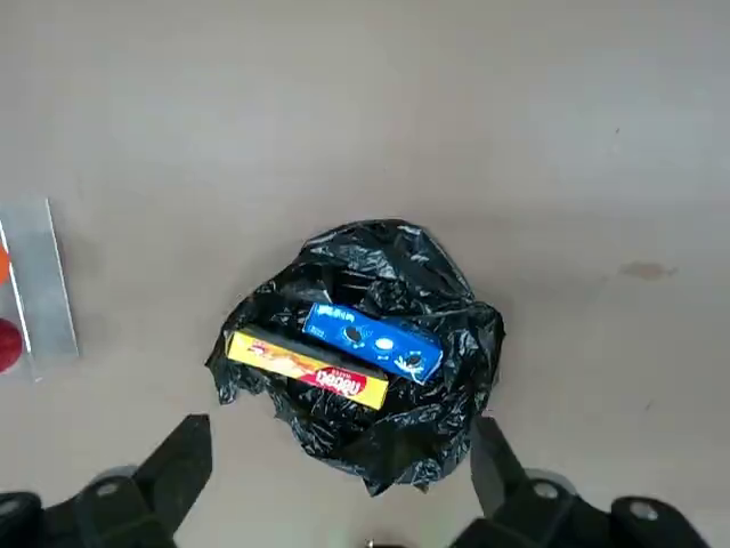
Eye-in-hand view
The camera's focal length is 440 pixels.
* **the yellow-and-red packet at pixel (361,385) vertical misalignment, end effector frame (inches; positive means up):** -5
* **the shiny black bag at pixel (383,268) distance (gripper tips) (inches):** 14
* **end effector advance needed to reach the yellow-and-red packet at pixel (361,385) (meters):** 0.37
